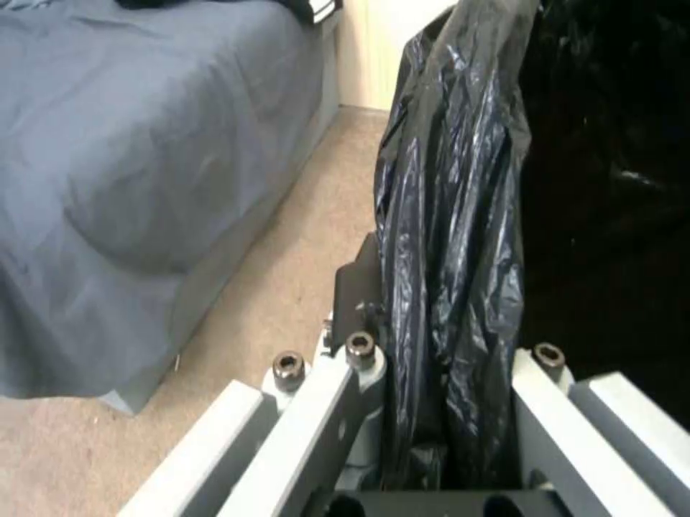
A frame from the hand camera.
In this image, the depth of point (339, 231) is roughly 27.1 in.
In this image, the depth of point (153, 171) is roughly 15.9 in.
Looking through the camera, point (137, 329) is about 15.2 in away.
Looking at point (138, 105) and point (303, 95), the one further back is point (303, 95).
The segment joining point (153, 171) and point (303, 95) has a length of 14.1 in.
The estimated depth of point (43, 454) from the camera is 19.1 in.
The picture puts point (221, 136) at a depth of 19.5 in.
Measured point to point, point (339, 231) and point (137, 329) are 15.2 in apart.
